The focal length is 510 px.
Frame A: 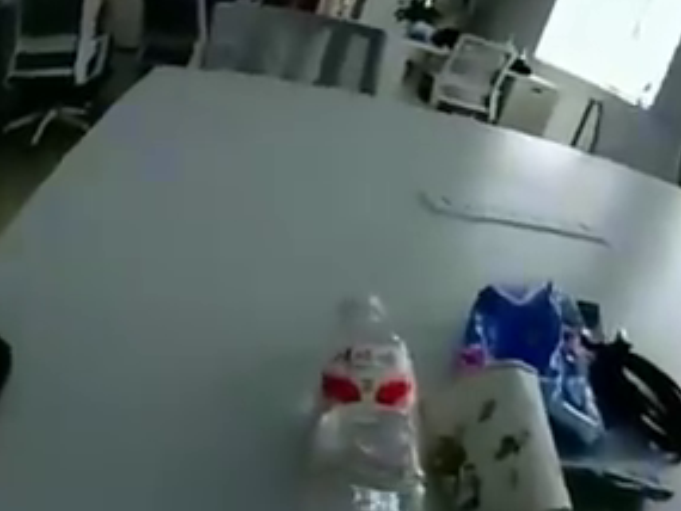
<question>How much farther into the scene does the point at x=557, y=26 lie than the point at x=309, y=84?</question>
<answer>2781 millimetres</answer>
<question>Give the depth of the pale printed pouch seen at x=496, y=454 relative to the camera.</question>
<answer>210 millimetres</answer>
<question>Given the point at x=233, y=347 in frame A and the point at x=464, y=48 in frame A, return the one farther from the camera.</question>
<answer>the point at x=464, y=48 in frame A</answer>
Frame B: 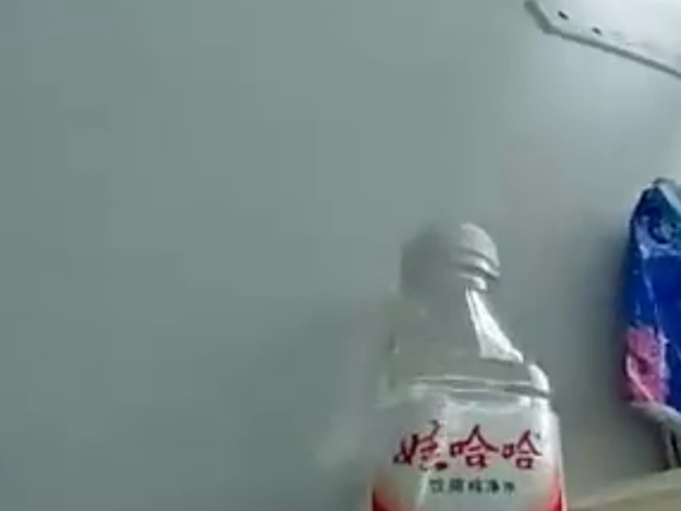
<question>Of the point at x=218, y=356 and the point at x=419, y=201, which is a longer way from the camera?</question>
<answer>the point at x=419, y=201</answer>
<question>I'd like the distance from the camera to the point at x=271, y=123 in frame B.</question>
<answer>232 millimetres</answer>
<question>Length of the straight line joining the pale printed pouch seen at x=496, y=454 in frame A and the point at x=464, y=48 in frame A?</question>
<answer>3343 millimetres</answer>
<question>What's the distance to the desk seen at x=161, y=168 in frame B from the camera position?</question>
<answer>207 millimetres</answer>
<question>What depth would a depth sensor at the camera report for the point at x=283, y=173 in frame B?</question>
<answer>214 millimetres</answer>
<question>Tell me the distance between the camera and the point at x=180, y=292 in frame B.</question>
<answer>175 millimetres</answer>
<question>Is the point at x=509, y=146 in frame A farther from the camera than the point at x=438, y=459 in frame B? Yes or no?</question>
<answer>yes</answer>
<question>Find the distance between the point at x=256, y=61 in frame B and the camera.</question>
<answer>260 millimetres</answer>
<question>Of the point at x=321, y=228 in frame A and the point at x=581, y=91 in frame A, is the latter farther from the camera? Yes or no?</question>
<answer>yes</answer>
